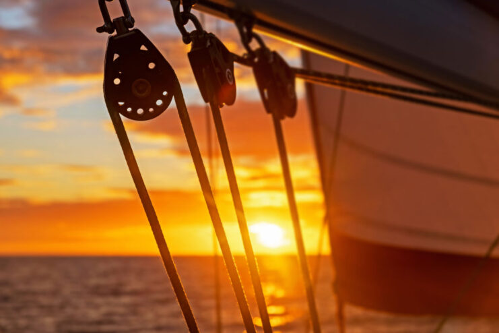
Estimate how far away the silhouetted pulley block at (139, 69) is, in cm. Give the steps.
Edges: (137, 28), (137, 120)
Physical span: about 8.2 cm
Apparent span = 120 - 28 = 92 px
Focal length: about 1330 px
Distance from the camera = focal length * physical span / apparent span = 1330 * 8.2 / 92 = 118.5 cm
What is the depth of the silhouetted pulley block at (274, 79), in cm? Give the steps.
Edges: (266, 48), (287, 117)
Physical span: about 8.2 cm
Apparent span = sqrt((287 - 266)^2 + (117 - 48)^2) = 72 px
Distance from the camera = focal length * physical span / apparent span = 1330 * 8.2 / 72 = 151.5 cm
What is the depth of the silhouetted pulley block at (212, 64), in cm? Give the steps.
Edges: (197, 31), (222, 106)
Physical span: about 7.5 cm
Apparent span = sqrt((222 - 197)^2 + (106 - 31)^2) = 79 px
Distance from the camera = focal length * physical span / apparent span = 1330 * 7.5 / 79 = 126.3 cm
